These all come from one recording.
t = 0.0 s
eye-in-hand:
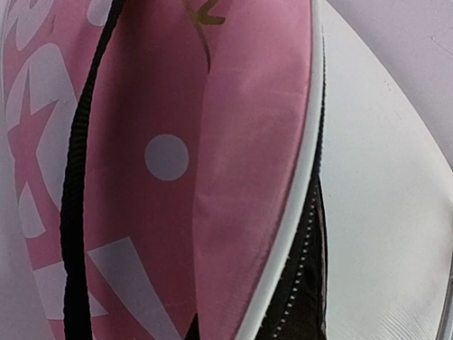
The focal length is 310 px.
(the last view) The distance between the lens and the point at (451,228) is 467 millimetres.
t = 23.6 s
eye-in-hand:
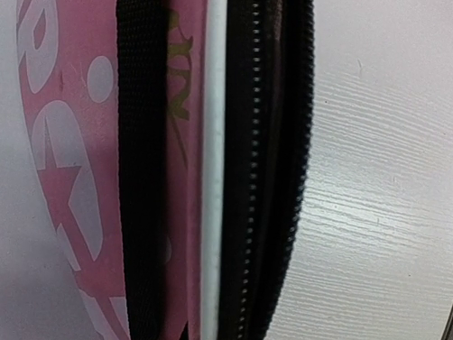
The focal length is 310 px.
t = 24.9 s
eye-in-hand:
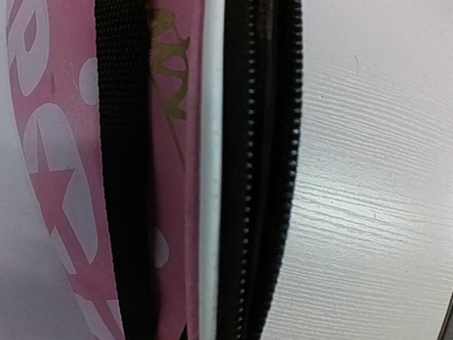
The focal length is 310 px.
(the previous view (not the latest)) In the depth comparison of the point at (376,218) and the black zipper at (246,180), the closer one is the black zipper at (246,180).
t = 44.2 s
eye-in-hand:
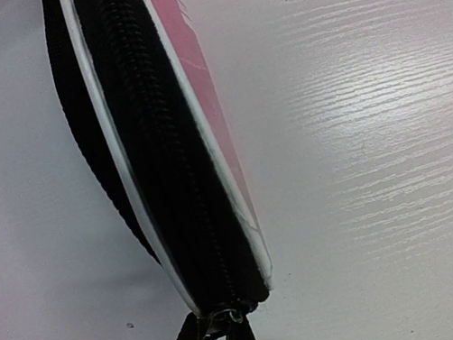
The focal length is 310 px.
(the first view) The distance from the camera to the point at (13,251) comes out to 156 millimetres.
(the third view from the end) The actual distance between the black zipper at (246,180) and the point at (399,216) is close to 211 millimetres.
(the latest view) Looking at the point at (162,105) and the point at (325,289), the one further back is the point at (325,289).
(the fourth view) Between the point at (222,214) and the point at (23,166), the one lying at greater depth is the point at (23,166).
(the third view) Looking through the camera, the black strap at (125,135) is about 84 millimetres away.
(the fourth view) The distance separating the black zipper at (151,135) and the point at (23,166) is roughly 163 millimetres.
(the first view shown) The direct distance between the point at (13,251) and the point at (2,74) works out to 134 millimetres.
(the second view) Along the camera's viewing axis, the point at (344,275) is 210 millimetres out.
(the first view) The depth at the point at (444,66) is 476 millimetres.
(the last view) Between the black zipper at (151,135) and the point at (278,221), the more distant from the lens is the point at (278,221).
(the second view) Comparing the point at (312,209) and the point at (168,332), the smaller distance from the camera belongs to the point at (168,332).
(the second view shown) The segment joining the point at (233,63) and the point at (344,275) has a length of 203 millimetres.
